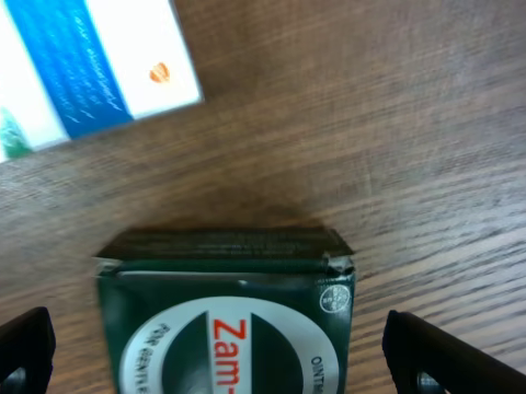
claw alignment to the white Panadol box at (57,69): 3 cm to the left; 6 cm up
the white Panadol box range from camera: 7 cm
